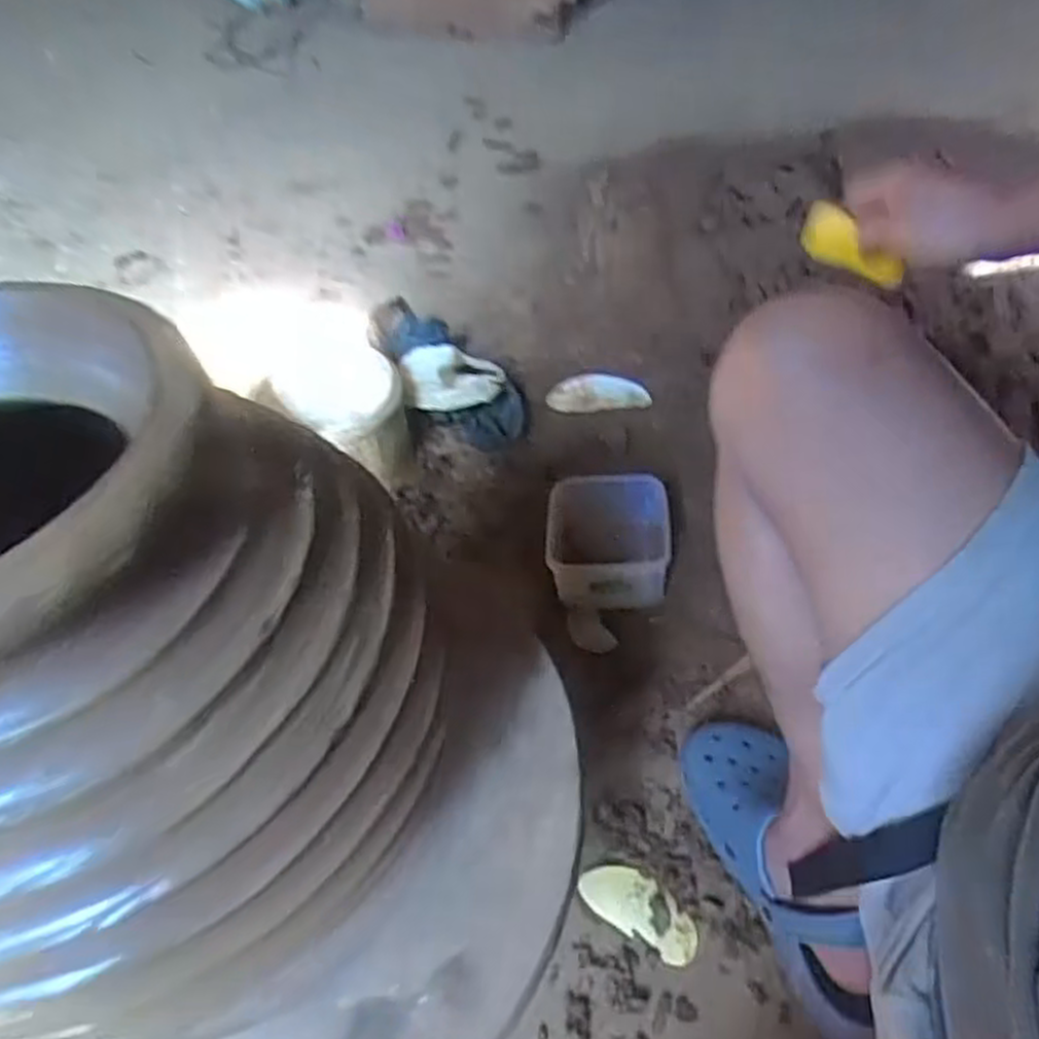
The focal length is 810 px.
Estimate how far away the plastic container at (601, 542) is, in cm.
90.8
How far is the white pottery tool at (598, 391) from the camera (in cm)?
113.1
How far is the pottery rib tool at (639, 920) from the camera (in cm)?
70.8
